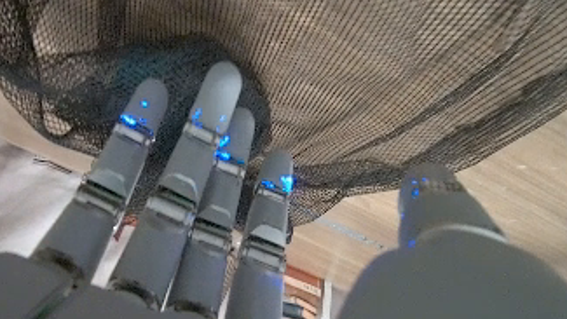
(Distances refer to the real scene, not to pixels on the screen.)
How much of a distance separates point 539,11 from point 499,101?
0.062 m

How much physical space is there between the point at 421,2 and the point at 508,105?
90 mm

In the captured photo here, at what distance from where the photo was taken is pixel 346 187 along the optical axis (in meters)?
0.400

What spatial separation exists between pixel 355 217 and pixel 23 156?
54.5 cm

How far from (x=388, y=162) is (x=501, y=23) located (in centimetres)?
14.3

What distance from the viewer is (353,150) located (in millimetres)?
358

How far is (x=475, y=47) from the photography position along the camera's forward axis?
0.250 metres

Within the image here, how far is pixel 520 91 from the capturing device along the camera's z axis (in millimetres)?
265

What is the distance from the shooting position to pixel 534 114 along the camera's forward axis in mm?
273

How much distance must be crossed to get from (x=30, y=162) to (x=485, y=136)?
2.112 feet

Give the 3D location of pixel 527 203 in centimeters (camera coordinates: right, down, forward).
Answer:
(20.5, 3.9, 38.2)

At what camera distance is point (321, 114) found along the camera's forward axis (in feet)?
1.083

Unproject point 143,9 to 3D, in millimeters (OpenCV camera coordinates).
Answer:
(-97, -94, 268)

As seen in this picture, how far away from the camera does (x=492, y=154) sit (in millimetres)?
336

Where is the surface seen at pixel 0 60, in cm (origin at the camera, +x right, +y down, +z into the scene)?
(-17.7, -5.8, 22.4)

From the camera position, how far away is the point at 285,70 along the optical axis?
0.296 meters

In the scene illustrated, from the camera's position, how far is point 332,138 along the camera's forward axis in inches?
13.86
